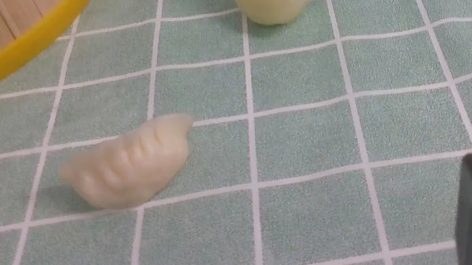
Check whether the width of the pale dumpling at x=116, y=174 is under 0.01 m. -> no
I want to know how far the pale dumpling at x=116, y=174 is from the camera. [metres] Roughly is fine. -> 0.25 m
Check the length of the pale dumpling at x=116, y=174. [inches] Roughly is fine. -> 2 in
